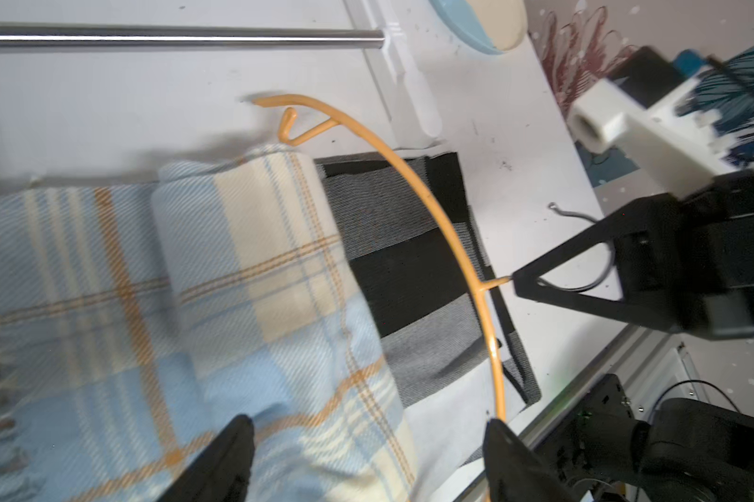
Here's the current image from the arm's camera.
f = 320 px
Operator: How far is the cloth located at (171, 306) from where the fingertips are? Report lengths in centimetres.
Robot: 18.0 centimetres
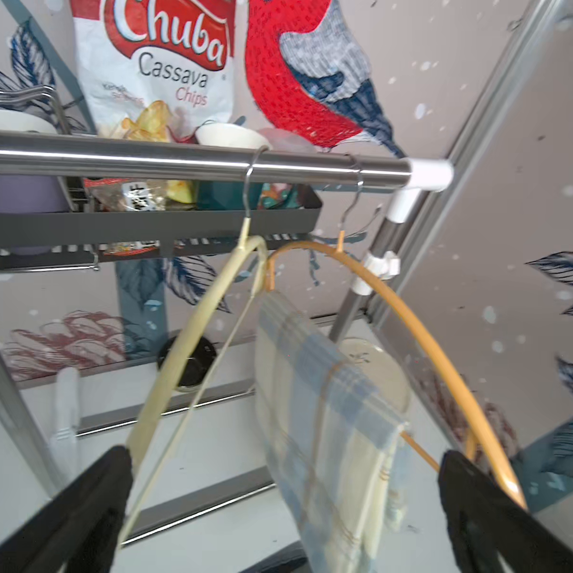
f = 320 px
Operator: How far is the cloth located at (330, 424) from where the fingertips are? Report lengths in centimetres.
Robot: 23.8 centimetres
